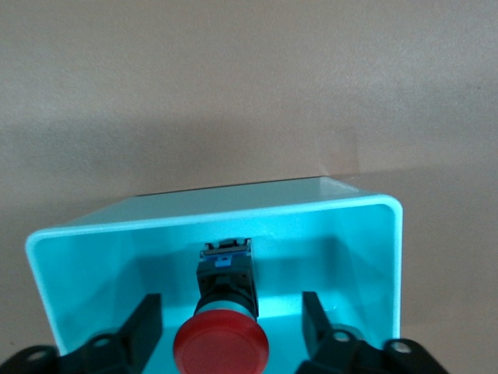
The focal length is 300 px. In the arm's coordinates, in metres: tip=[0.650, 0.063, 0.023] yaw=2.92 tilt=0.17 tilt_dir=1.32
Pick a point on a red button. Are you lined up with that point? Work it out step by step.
Red button: pixel (221, 351)
Spot straight below the gripper: (235, 273)
Offset right in the image: about 0.000 m
Offset up in the image: about 0.014 m, after correcting for the viewing angle (in raw pixels, the point is below the landing spot)
Image right, in the arm's axes = (cos(yaw), sin(yaw)) = (cos(2.92), sin(2.92)) = (-0.976, 0.220)
Image up, in the arm's axes = (-sin(yaw), cos(yaw)) = (-0.220, -0.976)
Move = offset right * image right + offset up * image up = 0.000 * (-0.976, 0.220) + 0.014 * (-0.220, -0.976) = (-0.003, -0.014) m
Target = tip + move = (0.650, 0.063) + (-0.003, -0.014) = (0.647, 0.049) m
Length of the move = sqrt((-0.003)^2 + (-0.014)^2) = 0.014 m
Lined up (within 0.02 m)? 0.014 < 0.02, so yes
